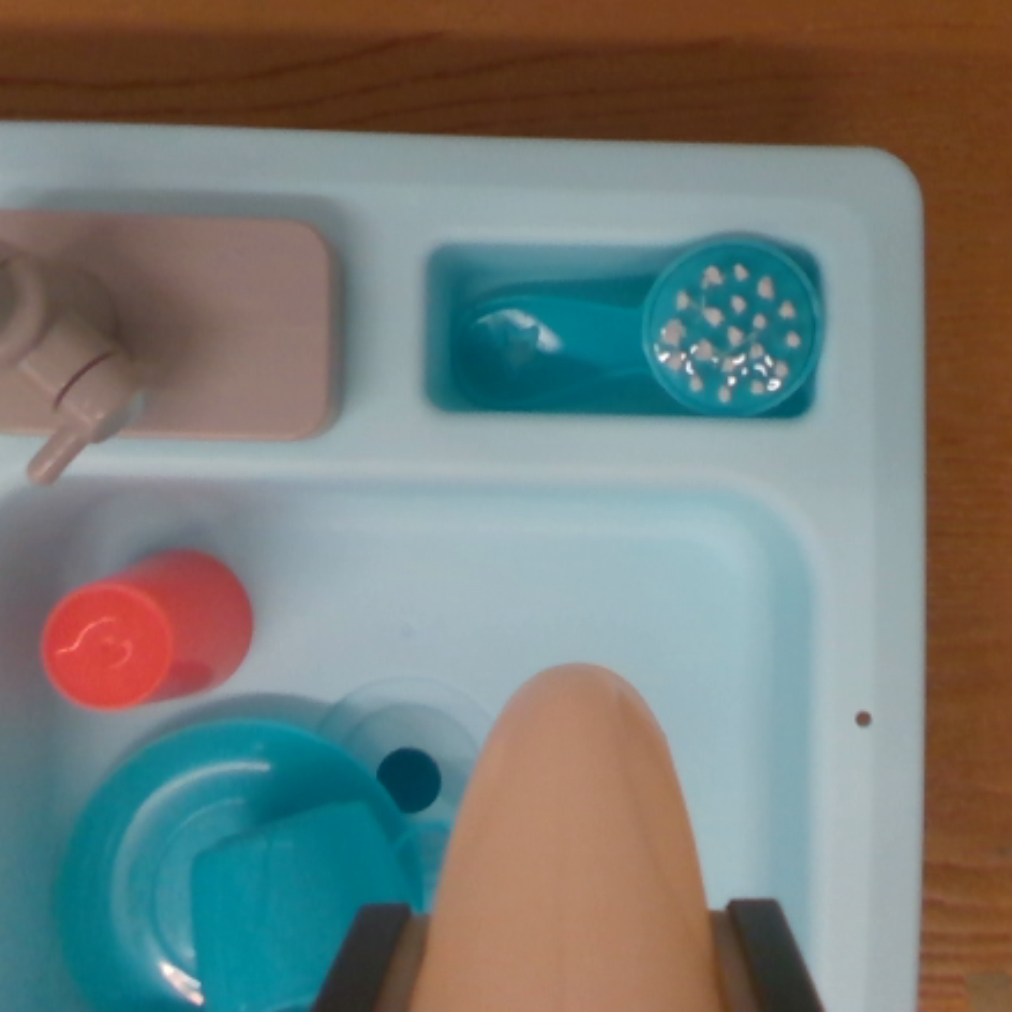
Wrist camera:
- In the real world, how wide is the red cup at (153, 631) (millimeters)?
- That'd be about 32 millimeters.
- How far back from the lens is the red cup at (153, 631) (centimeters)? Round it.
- The red cup at (153, 631) sits about 34 centimeters away.
